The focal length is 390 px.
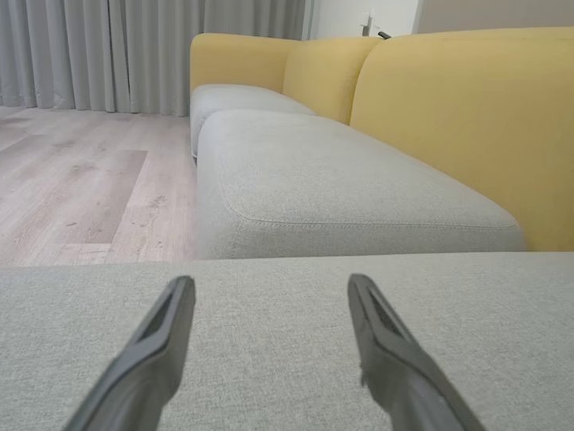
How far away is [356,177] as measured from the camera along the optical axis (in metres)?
0.732

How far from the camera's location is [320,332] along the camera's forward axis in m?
0.260

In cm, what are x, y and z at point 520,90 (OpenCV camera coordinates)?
(46.4, -24.8, 80.7)

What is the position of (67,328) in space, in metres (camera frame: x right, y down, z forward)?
(-0.146, 0.074, 0.241)

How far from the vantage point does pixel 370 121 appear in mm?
1448

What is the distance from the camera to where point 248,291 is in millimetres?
310

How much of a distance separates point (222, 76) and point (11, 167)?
1539mm

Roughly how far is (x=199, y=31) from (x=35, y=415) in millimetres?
3555

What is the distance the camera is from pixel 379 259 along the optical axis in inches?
16.19

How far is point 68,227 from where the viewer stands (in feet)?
3.930

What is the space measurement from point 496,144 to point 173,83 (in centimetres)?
305.0

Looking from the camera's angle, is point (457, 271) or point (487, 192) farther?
point (487, 192)

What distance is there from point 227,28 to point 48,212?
101.46 inches

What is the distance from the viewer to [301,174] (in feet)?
2.365

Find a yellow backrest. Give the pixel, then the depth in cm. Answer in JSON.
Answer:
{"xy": [552, 129], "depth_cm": 72.8}

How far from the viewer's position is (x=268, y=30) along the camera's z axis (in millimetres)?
3427

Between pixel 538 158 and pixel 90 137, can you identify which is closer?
pixel 538 158

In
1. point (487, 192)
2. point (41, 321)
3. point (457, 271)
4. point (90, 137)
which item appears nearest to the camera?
point (41, 321)
